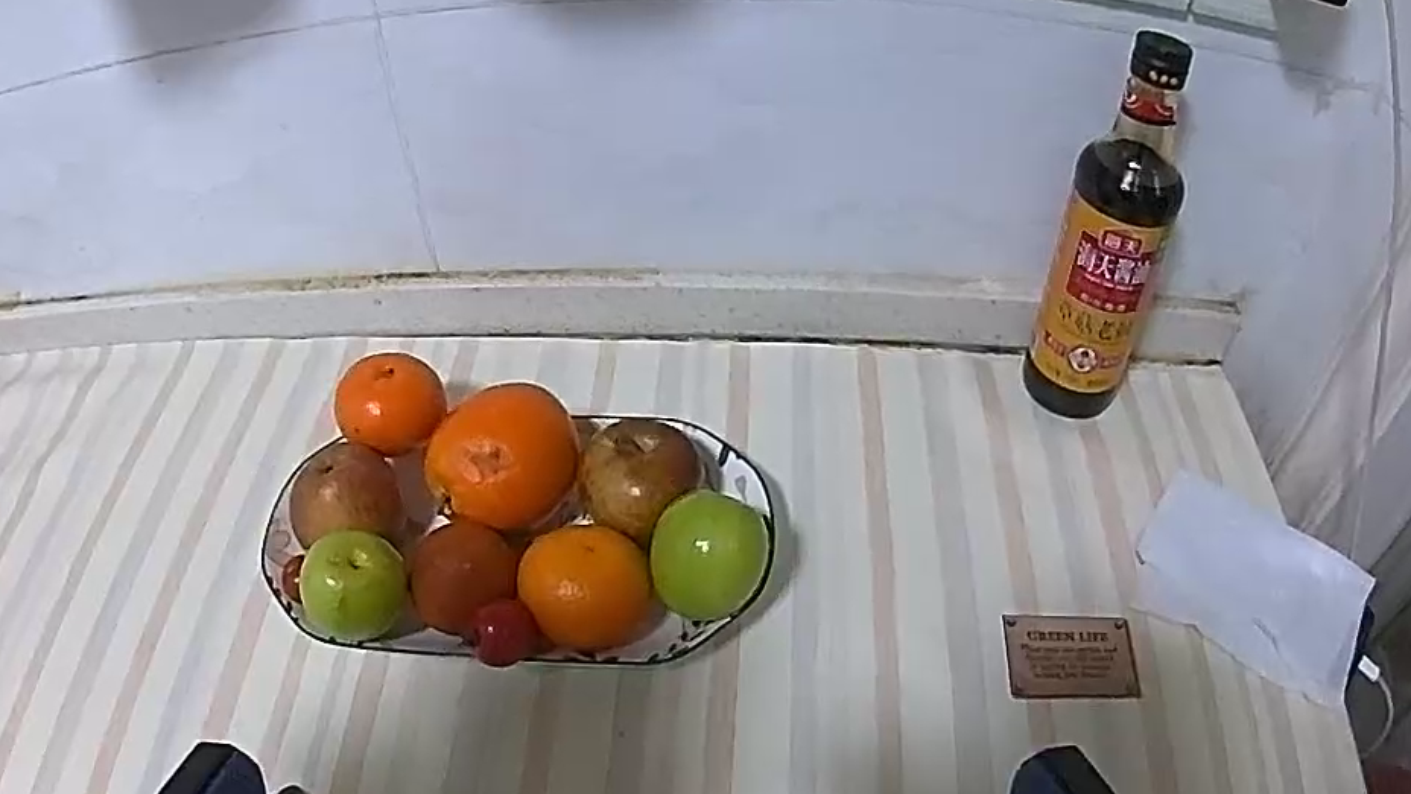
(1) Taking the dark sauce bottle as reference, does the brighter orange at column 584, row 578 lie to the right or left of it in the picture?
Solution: left
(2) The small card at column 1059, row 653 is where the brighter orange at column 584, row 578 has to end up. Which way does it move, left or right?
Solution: right
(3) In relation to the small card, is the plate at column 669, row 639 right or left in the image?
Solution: left
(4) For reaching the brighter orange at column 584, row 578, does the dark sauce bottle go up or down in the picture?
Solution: down
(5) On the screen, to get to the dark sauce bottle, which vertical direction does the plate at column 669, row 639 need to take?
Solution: up
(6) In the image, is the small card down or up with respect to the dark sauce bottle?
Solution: down
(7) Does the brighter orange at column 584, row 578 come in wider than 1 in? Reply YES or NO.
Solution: YES
